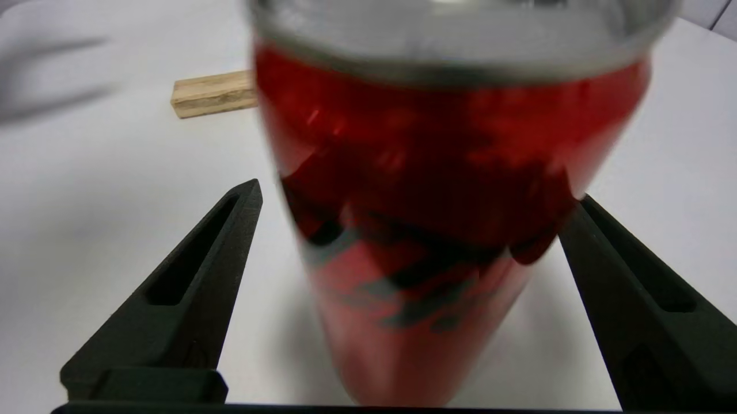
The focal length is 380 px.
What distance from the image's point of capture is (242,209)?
0.366ft

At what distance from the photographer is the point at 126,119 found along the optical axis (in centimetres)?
30.6

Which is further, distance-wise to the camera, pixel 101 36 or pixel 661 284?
pixel 101 36

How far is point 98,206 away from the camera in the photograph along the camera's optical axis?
0.245 metres

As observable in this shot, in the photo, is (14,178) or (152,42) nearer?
(14,178)

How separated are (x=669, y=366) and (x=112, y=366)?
10.4 centimetres

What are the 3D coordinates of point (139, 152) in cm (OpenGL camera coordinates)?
(-17.5, 4.5, -28.0)

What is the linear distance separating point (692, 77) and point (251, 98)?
397 mm

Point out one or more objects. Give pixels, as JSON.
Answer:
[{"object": "can", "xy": [438, 202]}]

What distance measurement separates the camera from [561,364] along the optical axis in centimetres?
18.3

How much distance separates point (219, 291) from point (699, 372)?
0.331 ft

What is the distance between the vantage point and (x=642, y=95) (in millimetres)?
313

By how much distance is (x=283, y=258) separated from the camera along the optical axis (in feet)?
0.741

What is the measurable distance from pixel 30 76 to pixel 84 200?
0.194 meters

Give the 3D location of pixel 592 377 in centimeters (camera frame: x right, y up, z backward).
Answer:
(10.7, -8.0, -17.9)

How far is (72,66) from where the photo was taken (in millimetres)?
357

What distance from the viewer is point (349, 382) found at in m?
0.184

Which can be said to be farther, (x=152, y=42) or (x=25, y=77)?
(x=152, y=42)
